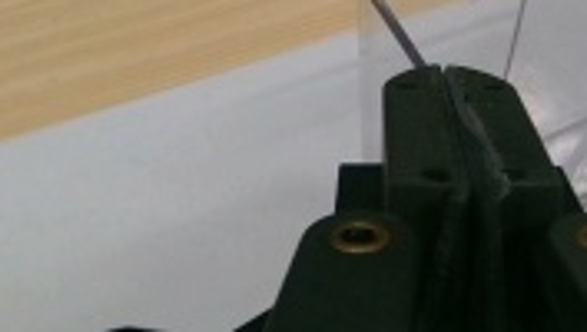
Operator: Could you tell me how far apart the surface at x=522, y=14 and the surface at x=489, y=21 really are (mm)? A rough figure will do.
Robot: 9 mm
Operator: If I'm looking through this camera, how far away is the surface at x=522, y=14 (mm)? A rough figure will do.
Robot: 153 mm
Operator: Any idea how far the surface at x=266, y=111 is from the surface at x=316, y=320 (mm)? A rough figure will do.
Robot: 176 mm
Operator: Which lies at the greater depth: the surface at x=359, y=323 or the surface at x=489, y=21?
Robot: The surface at x=489, y=21
